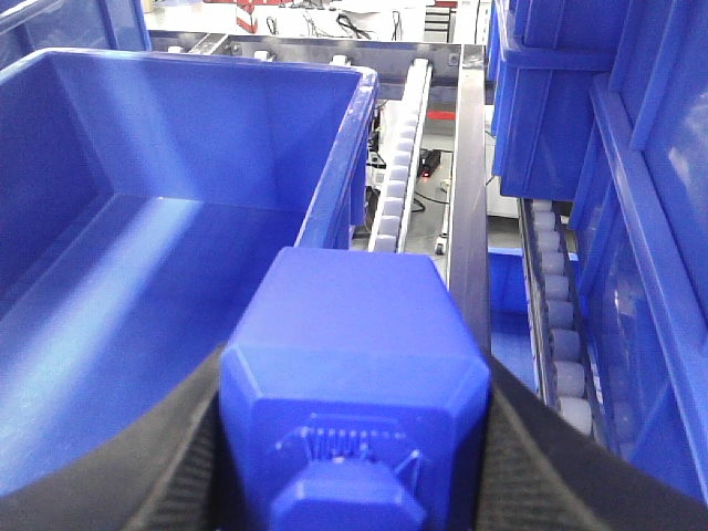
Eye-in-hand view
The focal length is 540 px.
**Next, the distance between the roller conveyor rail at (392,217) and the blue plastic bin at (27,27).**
0.505 m

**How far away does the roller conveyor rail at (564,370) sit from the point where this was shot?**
0.452 m

